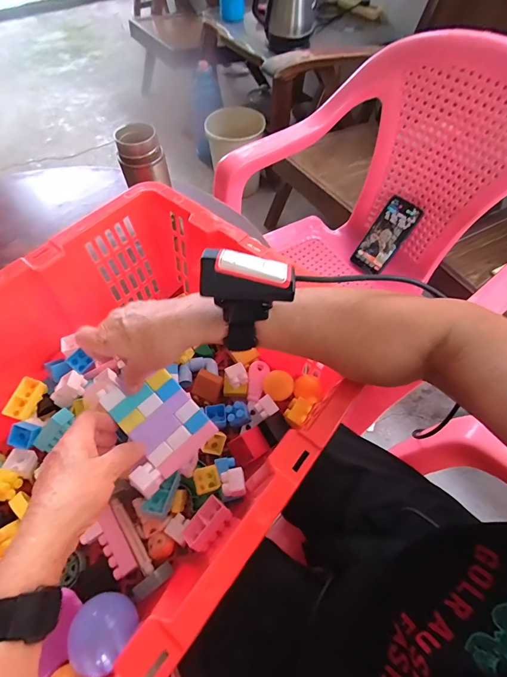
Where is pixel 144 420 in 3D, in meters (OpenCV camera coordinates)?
(-0.111, 0.084, 0.364)

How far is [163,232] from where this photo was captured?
46.2 centimetres

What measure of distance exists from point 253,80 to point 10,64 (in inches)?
49.58

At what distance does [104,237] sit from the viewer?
1.378 feet

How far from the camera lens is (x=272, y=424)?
41.8cm

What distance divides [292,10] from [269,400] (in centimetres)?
120.0

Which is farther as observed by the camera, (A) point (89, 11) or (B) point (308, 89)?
(A) point (89, 11)

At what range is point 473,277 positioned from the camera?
0.841 meters

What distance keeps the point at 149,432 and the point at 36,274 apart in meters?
0.200

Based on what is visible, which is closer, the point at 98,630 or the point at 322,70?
the point at 98,630

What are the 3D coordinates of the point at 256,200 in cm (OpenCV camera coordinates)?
(1.1, -56.7, 147.2)

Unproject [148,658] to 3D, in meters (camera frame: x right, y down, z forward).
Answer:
(-0.064, 0.195, 0.217)

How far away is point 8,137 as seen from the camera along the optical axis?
1.549 m

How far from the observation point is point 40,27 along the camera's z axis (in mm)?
1970

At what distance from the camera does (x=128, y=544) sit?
1.183 ft

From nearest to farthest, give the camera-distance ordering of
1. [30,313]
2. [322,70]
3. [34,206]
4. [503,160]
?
1. [30,313]
2. [503,160]
3. [34,206]
4. [322,70]

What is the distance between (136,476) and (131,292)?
0.818ft

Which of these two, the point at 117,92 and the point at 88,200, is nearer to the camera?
the point at 88,200

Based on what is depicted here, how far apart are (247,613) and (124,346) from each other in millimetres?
318

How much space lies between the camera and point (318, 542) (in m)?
0.468

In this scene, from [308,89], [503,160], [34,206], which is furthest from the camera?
[308,89]

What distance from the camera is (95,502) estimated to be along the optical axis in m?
0.261

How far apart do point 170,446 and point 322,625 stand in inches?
10.26
